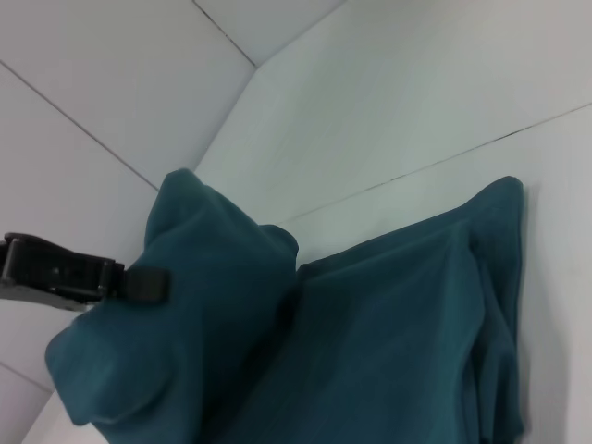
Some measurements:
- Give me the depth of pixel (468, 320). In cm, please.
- The distance from the camera to pixel (468, 320) is 32.2 centimetres.
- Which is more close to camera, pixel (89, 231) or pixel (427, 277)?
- Of pixel (89, 231) and pixel (427, 277), the lower depth value goes to pixel (427, 277).
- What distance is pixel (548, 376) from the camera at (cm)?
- Relative to the camera, pixel (548, 376) sits at a depth of 28.8 centimetres.
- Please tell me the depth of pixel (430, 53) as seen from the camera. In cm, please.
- Relative to the camera, pixel (430, 53) sits at a depth of 65.0 centimetres.
